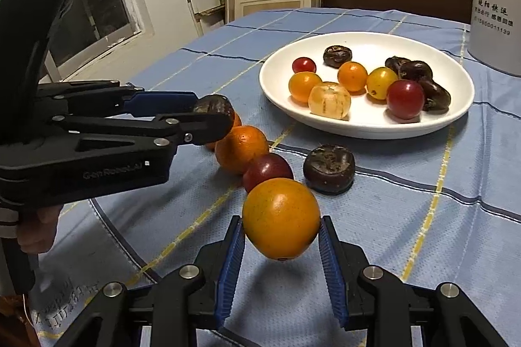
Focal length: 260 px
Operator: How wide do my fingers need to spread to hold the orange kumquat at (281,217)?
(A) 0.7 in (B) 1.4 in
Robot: B
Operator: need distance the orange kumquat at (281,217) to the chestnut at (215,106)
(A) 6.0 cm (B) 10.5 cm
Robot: B
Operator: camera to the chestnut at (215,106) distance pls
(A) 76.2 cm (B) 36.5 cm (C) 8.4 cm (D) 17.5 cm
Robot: D
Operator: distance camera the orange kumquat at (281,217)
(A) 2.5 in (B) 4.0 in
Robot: B
